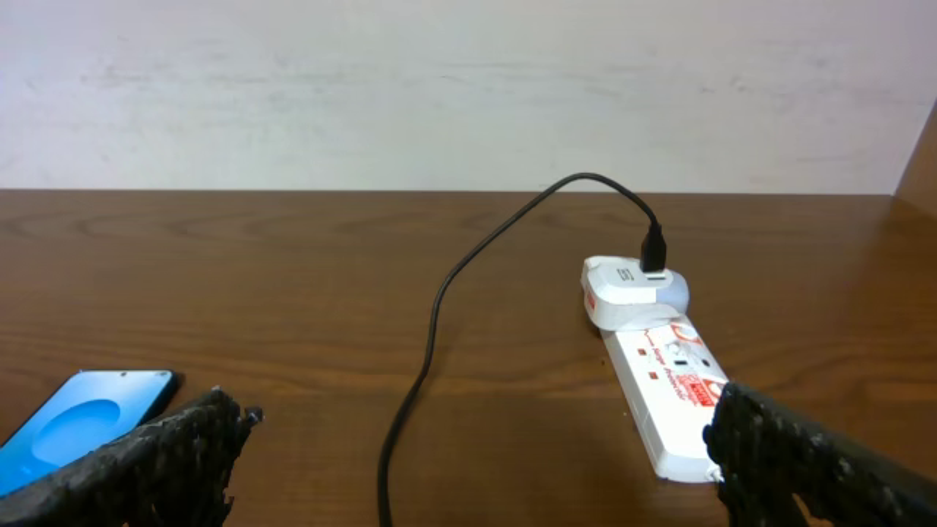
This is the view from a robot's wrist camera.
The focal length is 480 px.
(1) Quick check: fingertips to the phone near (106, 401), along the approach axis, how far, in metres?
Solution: 0.171 m
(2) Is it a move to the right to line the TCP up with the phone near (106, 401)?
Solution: no
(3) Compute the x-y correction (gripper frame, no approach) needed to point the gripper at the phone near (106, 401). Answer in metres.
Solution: left by 0.238 m; down by 0.143 m
